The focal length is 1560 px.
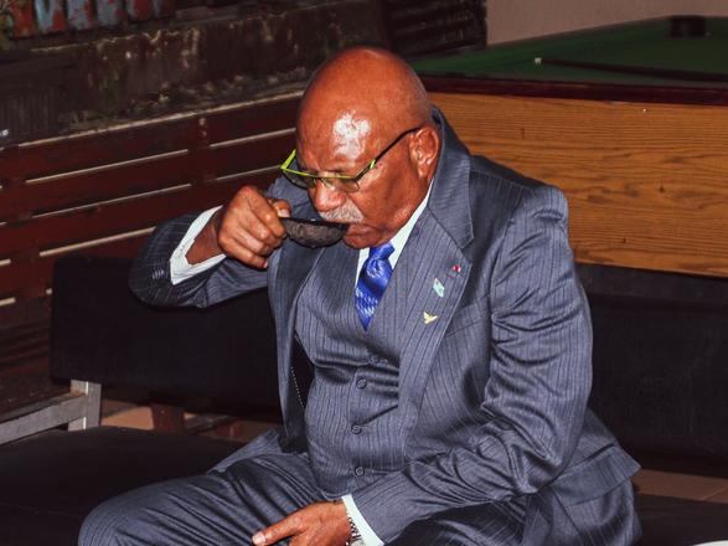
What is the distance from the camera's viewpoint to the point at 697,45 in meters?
5.48

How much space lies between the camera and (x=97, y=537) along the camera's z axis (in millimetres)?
2563

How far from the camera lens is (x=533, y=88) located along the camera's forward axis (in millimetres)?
4302

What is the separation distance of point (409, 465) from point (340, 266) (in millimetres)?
367

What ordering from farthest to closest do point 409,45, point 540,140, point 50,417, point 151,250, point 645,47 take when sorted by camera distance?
point 409,45, point 645,47, point 540,140, point 50,417, point 151,250

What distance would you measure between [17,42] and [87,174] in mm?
788

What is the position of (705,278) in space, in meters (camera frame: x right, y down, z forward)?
(1.04, 0.02, 4.76)

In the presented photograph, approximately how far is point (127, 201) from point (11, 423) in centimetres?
278

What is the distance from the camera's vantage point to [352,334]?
2.52 m

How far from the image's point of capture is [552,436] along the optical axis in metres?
2.33

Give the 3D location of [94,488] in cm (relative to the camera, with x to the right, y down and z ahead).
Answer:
(-53, 42, 307)

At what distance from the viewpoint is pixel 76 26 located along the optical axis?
6.80 metres

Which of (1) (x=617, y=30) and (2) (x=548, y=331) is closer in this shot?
(2) (x=548, y=331)

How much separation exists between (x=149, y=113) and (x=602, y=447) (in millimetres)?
4662

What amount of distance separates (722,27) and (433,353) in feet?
12.1

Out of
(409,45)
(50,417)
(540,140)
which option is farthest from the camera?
(409,45)

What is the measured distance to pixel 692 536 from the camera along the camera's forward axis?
2.64m

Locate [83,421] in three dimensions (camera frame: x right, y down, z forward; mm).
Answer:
(-656, 347, 3642)

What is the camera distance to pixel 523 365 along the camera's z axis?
234 cm

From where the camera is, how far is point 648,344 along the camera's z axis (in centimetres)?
276

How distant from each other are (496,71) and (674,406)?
236 cm

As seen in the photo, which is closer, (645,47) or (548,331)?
(548,331)
